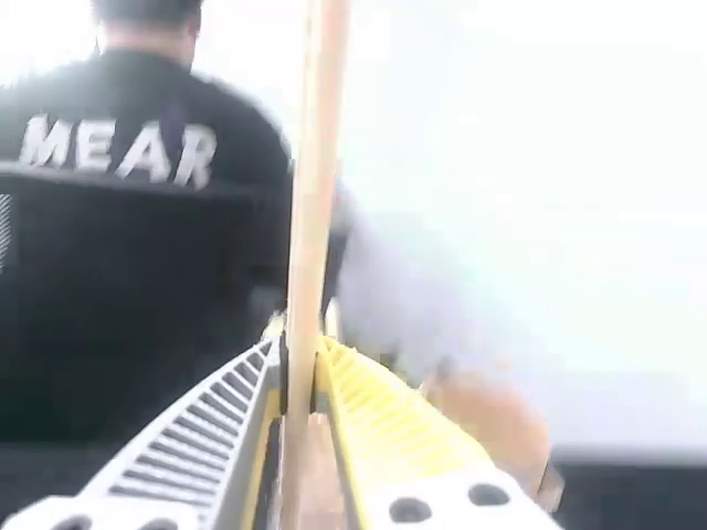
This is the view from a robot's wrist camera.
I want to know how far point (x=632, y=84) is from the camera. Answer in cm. About 76 cm.
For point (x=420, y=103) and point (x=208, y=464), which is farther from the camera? Point (x=420, y=103).
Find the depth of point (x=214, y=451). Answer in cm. About 8 cm.
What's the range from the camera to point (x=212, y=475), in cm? About 8 cm.
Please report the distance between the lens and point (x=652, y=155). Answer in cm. About 75 cm.
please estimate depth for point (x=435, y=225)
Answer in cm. About 106 cm.
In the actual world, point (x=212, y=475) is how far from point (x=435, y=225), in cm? About 101 cm.
